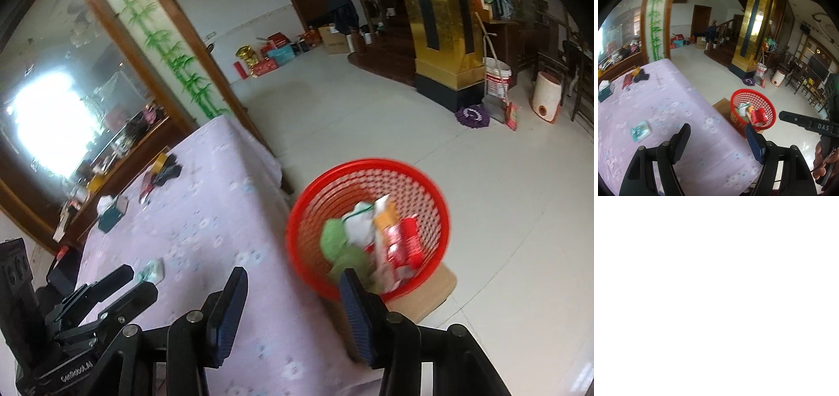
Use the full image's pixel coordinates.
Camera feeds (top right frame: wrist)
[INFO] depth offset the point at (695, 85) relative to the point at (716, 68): -0.56 m
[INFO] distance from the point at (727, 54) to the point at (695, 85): 1.51 m
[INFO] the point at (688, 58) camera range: 2.41 m
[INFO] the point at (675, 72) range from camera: 0.48 m
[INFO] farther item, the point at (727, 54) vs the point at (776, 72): the point at (727, 54)
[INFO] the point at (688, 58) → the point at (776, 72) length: 2.48 m
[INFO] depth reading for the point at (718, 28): 2.29 m
